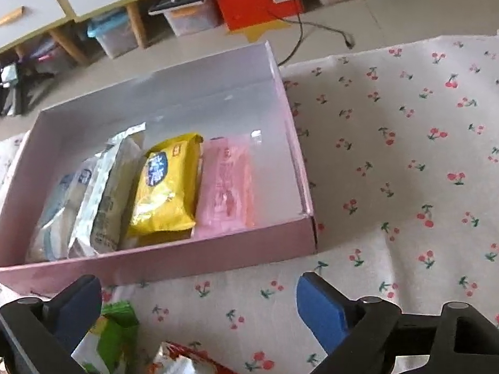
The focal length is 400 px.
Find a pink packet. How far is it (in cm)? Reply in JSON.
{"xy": [224, 210], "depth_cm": 26.2}
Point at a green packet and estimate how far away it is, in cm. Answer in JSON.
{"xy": [105, 352], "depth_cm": 21.4}
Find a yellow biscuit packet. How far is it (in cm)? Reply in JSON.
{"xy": [165, 203], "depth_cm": 27.7}
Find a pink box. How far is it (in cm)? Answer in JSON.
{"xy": [232, 92], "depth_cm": 37.8}
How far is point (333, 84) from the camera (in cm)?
34.0
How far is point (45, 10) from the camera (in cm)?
106.7
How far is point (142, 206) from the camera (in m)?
0.29
